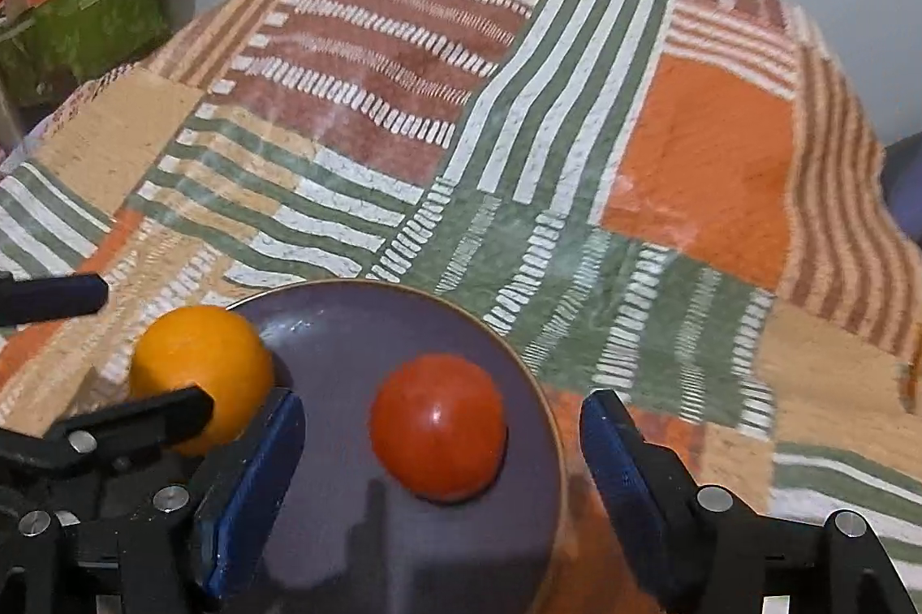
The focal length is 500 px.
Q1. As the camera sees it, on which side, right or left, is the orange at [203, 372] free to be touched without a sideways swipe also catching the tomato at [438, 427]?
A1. Left

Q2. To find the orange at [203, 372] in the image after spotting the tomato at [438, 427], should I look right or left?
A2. Left

